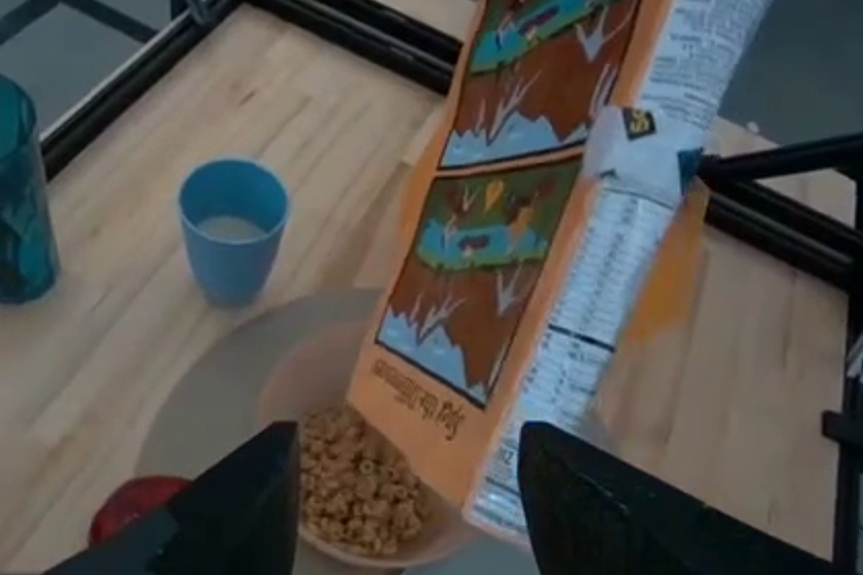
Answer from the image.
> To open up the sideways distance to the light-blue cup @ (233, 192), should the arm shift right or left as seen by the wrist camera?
Right.
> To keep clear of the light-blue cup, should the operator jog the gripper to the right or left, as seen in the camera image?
Right.
